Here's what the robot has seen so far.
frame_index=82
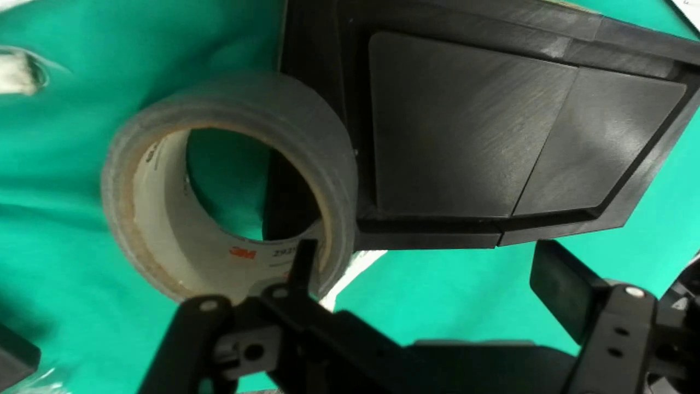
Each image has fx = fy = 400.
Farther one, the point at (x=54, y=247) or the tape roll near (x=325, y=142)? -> point at (x=54, y=247)
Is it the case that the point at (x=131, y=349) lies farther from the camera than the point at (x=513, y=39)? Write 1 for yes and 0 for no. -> 1
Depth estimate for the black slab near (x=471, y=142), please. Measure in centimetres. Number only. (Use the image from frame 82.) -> 20.9
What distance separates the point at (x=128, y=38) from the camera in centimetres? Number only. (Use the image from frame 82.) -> 16.2
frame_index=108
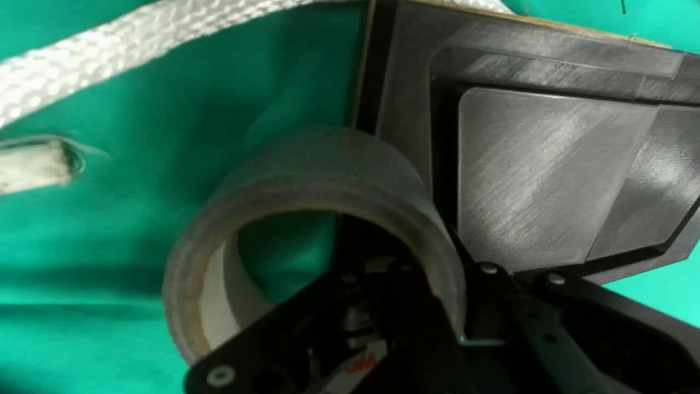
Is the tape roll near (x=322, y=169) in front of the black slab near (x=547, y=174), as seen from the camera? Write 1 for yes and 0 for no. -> 1
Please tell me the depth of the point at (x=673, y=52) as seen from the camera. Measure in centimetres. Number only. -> 18.8
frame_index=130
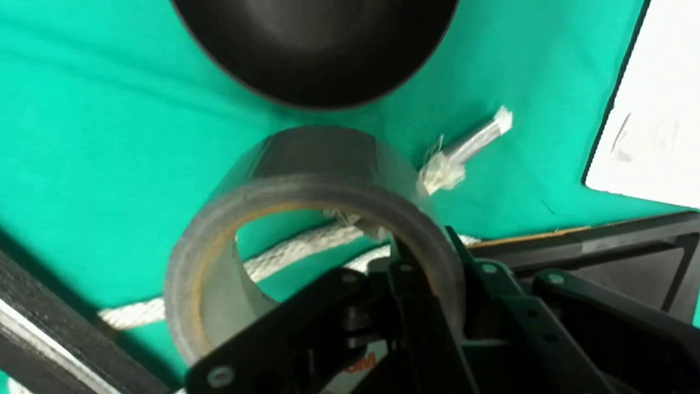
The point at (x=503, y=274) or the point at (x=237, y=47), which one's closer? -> point at (x=503, y=274)
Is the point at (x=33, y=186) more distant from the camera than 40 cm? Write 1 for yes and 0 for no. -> 0
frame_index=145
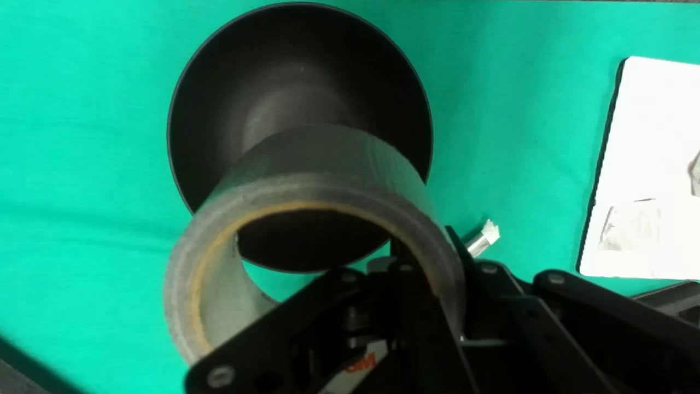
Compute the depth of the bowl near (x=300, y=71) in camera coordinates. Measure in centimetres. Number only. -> 29.1
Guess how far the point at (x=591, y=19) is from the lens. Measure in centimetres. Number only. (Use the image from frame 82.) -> 20.7
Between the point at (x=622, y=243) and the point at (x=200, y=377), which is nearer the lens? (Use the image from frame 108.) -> point at (x=200, y=377)
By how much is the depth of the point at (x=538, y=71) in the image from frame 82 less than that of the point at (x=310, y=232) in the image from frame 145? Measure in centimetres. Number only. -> 8.6
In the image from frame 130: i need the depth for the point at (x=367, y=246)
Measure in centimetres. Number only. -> 33.6
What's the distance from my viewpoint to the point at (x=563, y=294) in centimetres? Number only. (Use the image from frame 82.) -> 13.8
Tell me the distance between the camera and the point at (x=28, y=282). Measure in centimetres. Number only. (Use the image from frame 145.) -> 31.0
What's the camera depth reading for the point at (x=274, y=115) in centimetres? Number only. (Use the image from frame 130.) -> 29.3
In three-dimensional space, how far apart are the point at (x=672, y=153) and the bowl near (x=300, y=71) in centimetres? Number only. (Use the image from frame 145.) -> 33.8
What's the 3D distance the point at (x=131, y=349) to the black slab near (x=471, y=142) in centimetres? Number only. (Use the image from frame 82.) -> 23.3
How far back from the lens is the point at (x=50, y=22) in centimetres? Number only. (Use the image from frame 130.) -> 25.2
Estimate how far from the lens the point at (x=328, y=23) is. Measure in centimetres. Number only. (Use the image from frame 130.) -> 27.2
